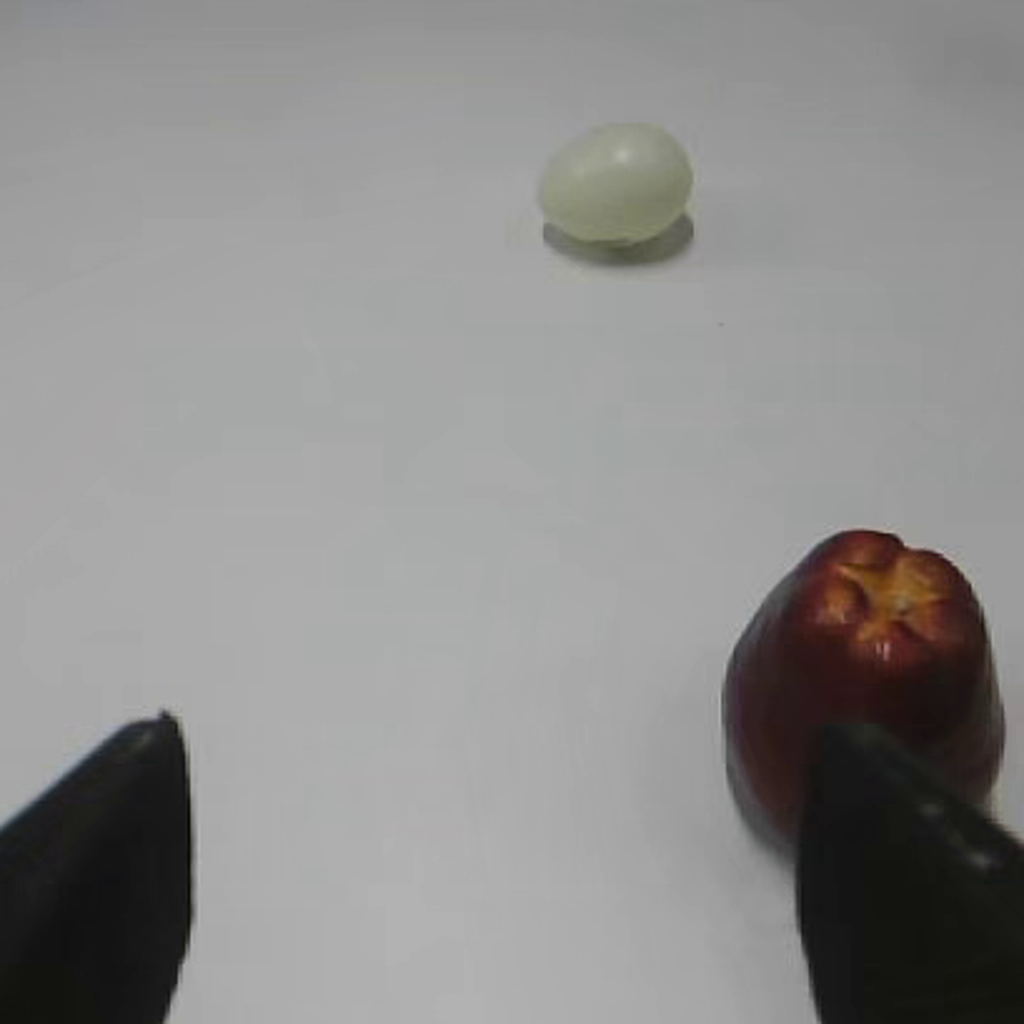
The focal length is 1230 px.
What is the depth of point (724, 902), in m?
0.327
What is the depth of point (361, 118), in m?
0.572
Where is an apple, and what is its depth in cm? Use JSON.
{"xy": [865, 677], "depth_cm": 28.3}
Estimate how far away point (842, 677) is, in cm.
28.5
